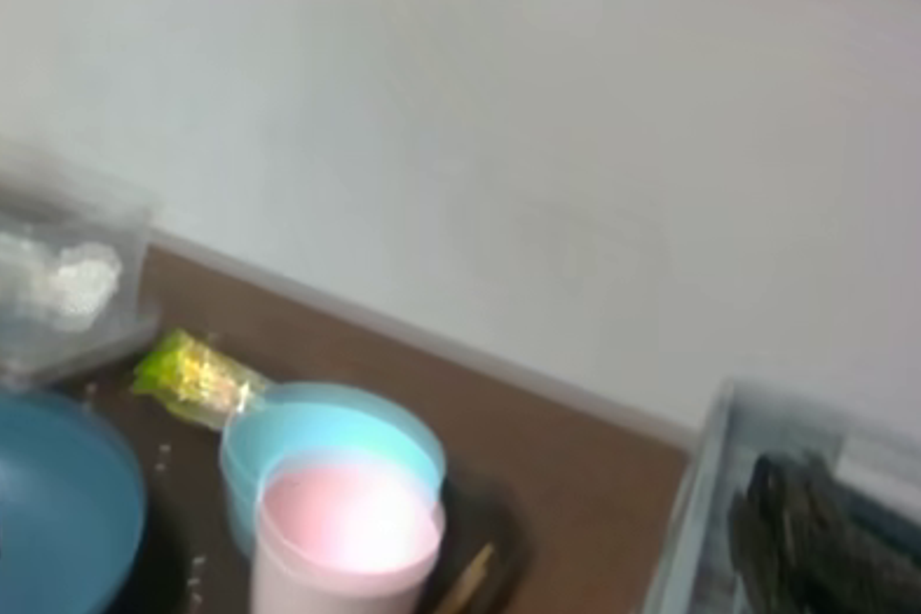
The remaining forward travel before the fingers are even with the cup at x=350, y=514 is eighteen centimetres.
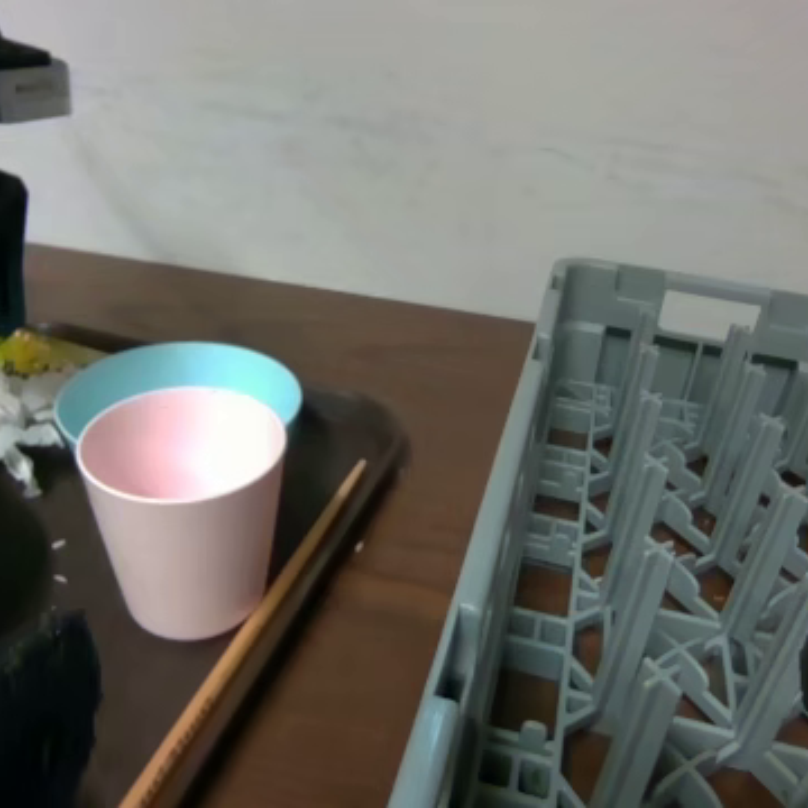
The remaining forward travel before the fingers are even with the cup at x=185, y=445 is twenty centimetres.
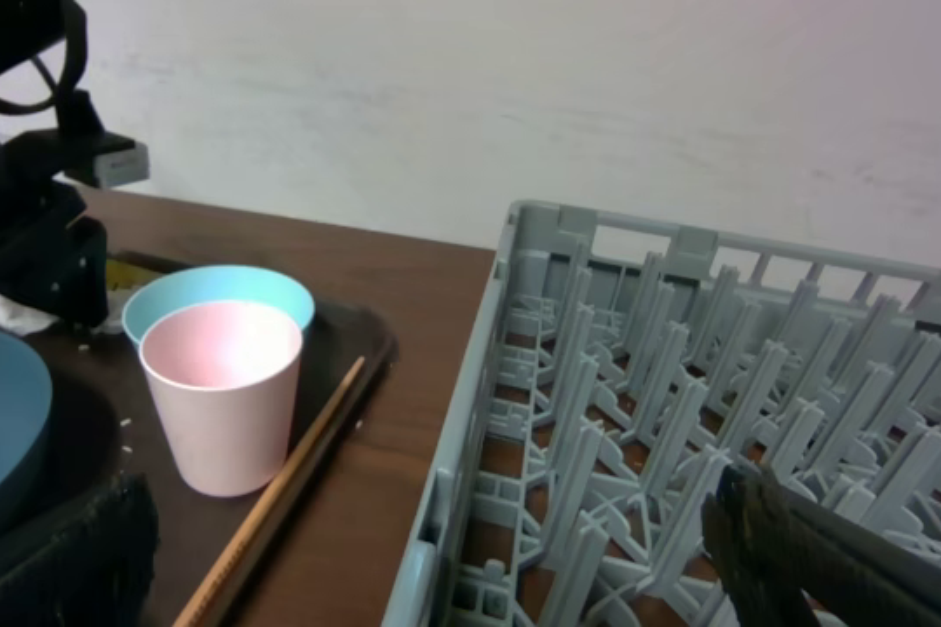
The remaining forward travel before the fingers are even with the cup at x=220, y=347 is twenty centimetres.
